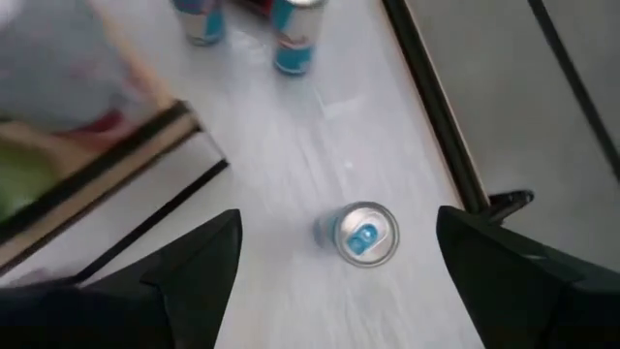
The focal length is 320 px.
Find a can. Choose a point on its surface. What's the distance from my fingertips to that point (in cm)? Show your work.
Where the fingertips would meet: pixel (339, 226), depth ≈ 10.9 cm
Can: pixel (358, 228), depth ≈ 24.7 cm
Ahead = object depth - fingertip depth = 24.7 - 10.9 = 13.8 cm
Right of the fingertips ≈ 2.8 cm
Down from the fingertips ≈ 2.5 cm
Straight-line distance = √(ahead² + right² + down²) = √(13.8² + 2.8² + 2.5²) = 14.3 cm
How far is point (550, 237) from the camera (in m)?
1.298
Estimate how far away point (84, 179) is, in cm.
19.8
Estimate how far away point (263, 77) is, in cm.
40.3
